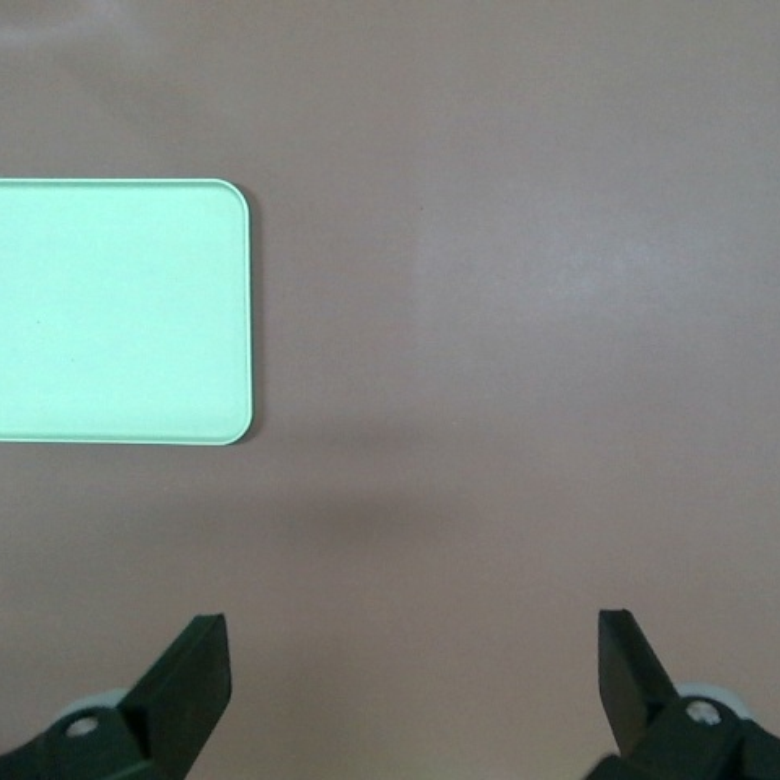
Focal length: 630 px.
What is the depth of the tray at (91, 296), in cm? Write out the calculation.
Actual size ≈ 26.5 cm
Opposite edges: (91, 181), (91, 441)
Size in the image = 441 - 181 = 260 px
Depth = focal length · actual size / size in the image = 630 · 26.5 / 260 = 64.2 cm
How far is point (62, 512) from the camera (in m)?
0.666
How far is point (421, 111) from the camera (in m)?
0.612
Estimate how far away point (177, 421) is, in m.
0.648
